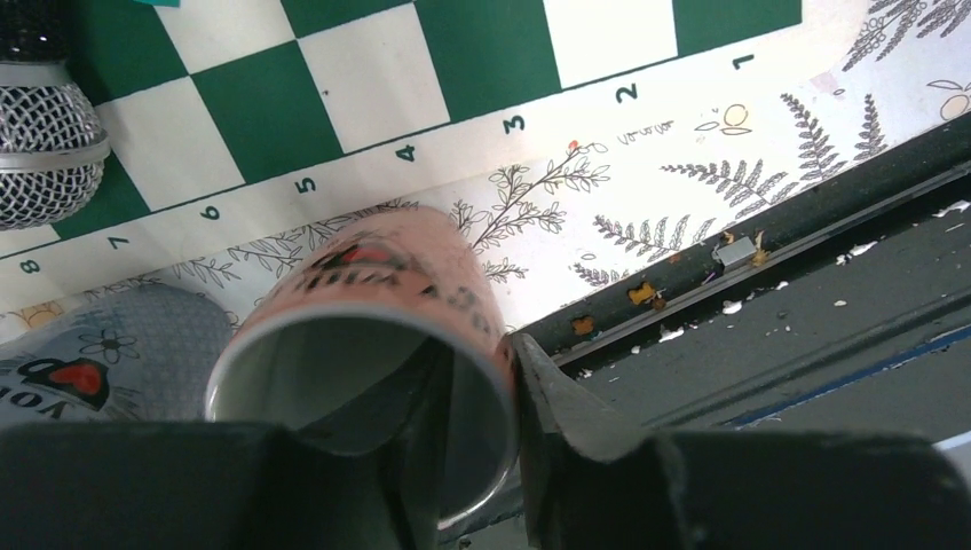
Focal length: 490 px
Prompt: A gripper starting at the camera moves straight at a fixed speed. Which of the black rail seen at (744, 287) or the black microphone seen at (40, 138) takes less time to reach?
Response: The black microphone.

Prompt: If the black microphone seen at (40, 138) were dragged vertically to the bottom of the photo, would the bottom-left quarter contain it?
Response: Yes.

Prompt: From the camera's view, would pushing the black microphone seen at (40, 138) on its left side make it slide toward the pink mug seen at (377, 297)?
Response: Yes.

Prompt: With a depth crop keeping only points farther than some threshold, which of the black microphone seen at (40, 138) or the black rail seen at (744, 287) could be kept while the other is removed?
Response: The black rail.

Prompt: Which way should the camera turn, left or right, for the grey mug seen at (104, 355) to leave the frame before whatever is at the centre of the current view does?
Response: Right.

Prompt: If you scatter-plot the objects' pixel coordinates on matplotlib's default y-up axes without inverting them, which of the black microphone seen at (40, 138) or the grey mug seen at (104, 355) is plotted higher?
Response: The grey mug.

